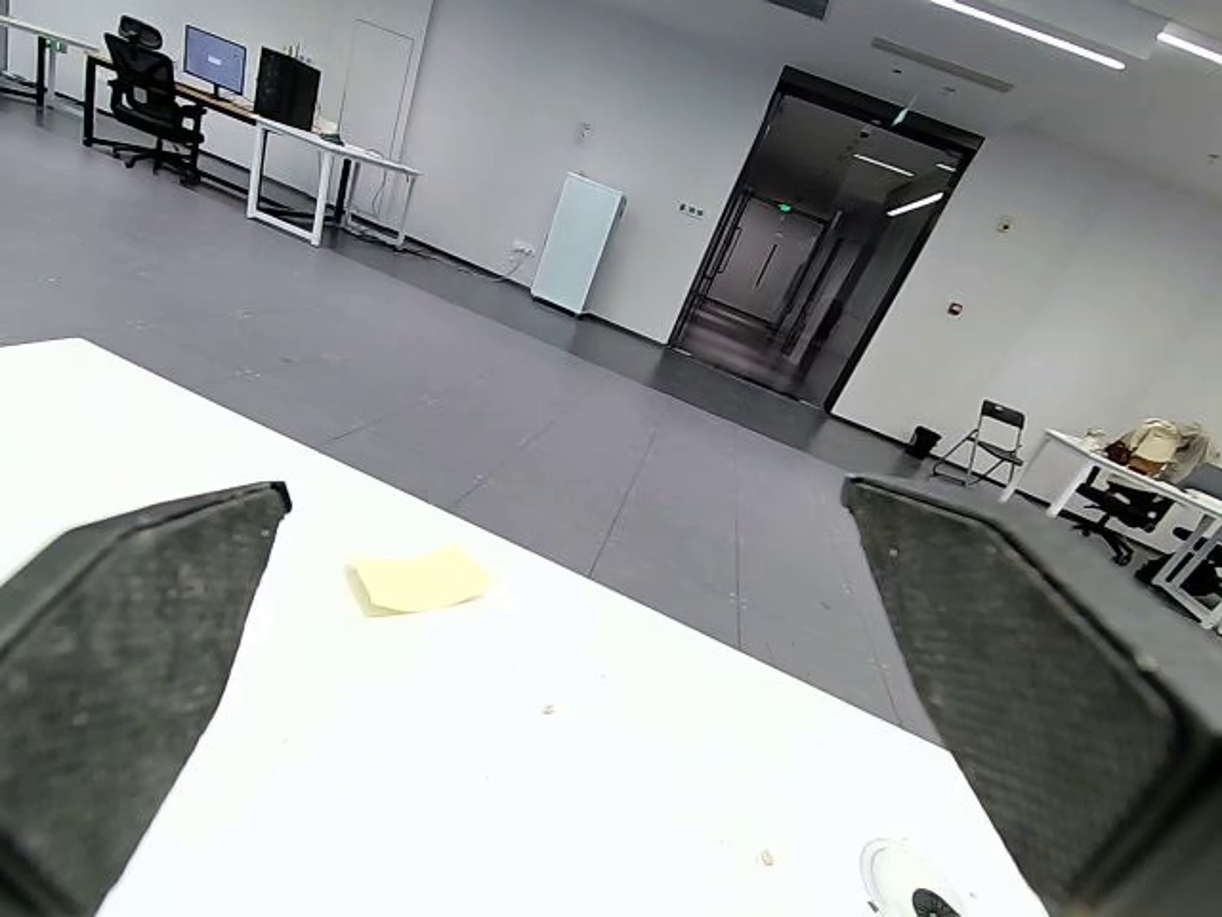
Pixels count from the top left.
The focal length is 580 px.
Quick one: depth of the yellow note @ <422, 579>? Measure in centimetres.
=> About 38.1 centimetres
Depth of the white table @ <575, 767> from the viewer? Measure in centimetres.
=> About 29.7 centimetres
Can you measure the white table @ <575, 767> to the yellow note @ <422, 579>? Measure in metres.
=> About 0.156 metres
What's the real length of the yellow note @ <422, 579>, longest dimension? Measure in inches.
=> About 3.5 inches
